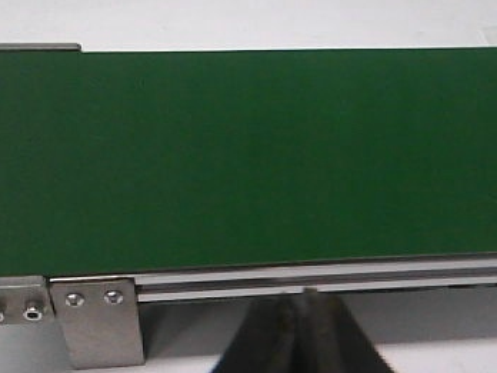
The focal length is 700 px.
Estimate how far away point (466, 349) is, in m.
0.36
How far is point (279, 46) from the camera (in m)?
0.52
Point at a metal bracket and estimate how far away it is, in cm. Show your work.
Position in the image: (96, 307)
Edge pixels: (61, 327), (138, 316)
Apparent size = √((138 - 61)² + (327 - 316)²) = 78 px
Physical size ≈ 3.3 cm
Depth = focal length × physical size / apparent size = 700 × 3.3 / 78 = 29.6 cm
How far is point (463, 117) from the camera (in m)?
0.37
